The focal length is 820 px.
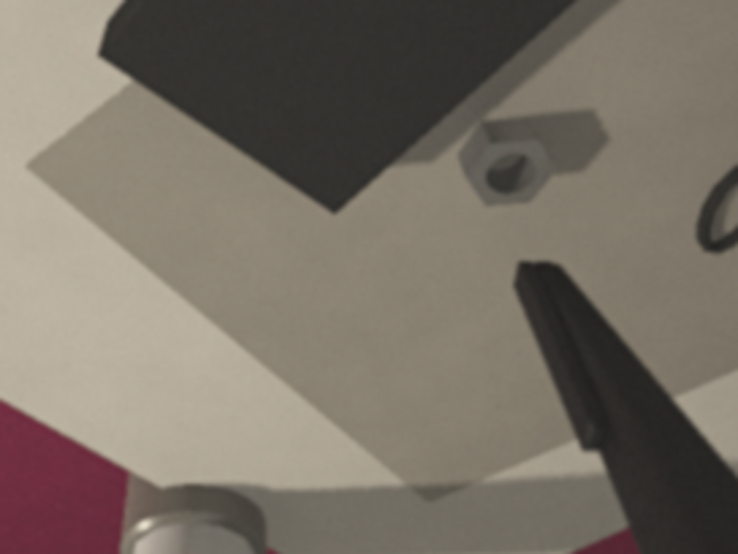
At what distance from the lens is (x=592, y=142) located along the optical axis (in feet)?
1.201

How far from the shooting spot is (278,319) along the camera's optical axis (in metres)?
0.416

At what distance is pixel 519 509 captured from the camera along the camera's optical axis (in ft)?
1.817

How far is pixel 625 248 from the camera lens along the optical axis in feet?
1.348

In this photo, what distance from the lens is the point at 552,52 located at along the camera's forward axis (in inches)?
13.11

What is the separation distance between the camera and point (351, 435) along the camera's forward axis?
486 millimetres

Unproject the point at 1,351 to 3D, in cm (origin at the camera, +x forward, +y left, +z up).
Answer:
(41.1, 19.1, -3.9)

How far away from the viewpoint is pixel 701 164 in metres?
0.382

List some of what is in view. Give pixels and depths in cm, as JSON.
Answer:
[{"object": "nut", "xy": [511, 177], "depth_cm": 36.4}]

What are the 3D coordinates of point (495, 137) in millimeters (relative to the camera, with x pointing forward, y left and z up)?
(342, -49, 58)

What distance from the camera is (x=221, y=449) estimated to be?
1.590ft

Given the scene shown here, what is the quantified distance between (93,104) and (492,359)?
9.70 inches
